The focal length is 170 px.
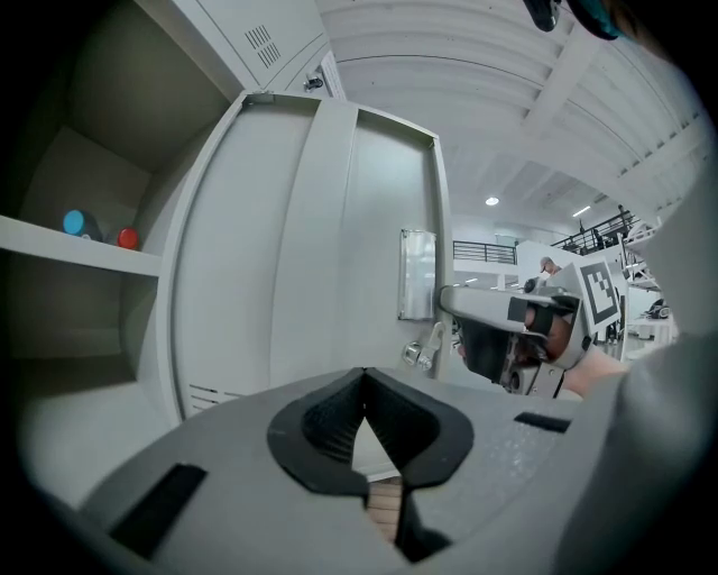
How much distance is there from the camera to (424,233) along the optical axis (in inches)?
6.57

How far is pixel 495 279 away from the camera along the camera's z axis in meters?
4.80

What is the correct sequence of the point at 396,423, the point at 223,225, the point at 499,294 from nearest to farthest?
1. the point at 396,423
2. the point at 499,294
3. the point at 223,225

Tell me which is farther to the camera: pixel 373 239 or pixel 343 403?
pixel 373 239

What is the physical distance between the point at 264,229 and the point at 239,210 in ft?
0.12

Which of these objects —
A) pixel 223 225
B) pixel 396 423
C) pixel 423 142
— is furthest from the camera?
pixel 423 142

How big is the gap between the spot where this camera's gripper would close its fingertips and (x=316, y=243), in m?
0.11

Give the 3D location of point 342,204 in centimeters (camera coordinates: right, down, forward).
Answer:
(-1.7, -7.8, 15.3)

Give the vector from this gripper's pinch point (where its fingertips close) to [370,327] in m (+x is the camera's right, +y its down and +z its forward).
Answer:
(0.001, -0.016, 0.039)

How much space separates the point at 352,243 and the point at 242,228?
0.353 ft

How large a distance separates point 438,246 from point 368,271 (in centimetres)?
7.9

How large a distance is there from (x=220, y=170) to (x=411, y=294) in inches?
9.57

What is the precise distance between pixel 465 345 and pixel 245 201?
0.26 meters

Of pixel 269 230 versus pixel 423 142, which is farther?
pixel 423 142

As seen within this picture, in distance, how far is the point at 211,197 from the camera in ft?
0.43

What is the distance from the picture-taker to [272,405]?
0.194 ft

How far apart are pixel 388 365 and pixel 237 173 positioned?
0.25m

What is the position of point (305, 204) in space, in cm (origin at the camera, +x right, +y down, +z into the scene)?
(-5.2, -7.6, 14.6)

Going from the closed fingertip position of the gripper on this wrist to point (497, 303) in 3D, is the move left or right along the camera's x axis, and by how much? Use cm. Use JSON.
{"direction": "right", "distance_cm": 10.2}

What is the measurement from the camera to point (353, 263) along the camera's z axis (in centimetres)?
15.3

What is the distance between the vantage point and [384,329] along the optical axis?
0.493ft

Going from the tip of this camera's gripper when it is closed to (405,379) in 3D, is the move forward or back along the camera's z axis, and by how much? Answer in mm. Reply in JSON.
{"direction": "back", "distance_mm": 22}

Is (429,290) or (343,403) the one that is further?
(429,290)

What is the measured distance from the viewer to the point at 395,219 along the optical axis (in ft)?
0.55

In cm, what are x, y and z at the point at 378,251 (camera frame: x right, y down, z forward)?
(1.7, -3.3, 15.8)

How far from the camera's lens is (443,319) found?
5.86 inches

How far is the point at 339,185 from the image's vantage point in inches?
5.97
